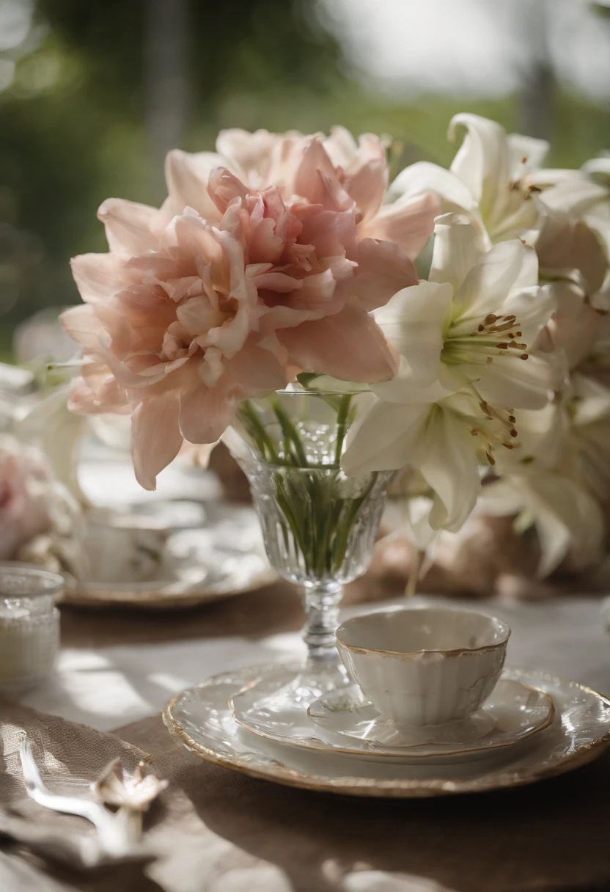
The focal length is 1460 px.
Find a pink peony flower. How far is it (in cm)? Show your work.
Position in the image: (225, 304)
Opposite edges: (72, 392), (391, 243)
Size in the image = √((391 - 72)² + (392 - 243)²) = 352 px
Actual size ≈ 17.2 cm
Distance from the camera = focal length × actual size / size in the image = 1460 × 17.2 / 352 = 71.3 cm
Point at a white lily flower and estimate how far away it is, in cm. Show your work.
Position in the image: (472, 323)
Opposite edges: (462, 218), (482, 400)
Size in the image = √((482 - 462)² + (400 - 218)²) = 183 px
Actual size ≈ 9.3 cm
Distance from the camera = focal length × actual size / size in the image = 1460 × 9.3 / 183 = 74.2 cm
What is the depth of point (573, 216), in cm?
83.9
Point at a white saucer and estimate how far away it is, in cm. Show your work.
Position in the image: (384, 738)
Opposite edges: (234, 719), (545, 727)
Size in the image = √((545 - 234)² + (727 - 719)²) = 311 px
Actual size ≈ 15.8 cm
Distance from the camera = focal length × actual size / size in the image = 1460 × 15.8 / 311 = 74.2 cm
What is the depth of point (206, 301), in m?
0.70
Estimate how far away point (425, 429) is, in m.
0.77
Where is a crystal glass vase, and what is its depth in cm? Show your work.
Position in the image: (309, 514)
Opposite edges: (296, 391), (331, 688)
Size in the image = √((331 - 296)² + (688 - 391)²) = 299 px
Actual size ≈ 16.6 cm
Distance from the camera = focal length × actual size / size in the image = 1460 × 16.6 / 299 = 81.1 cm
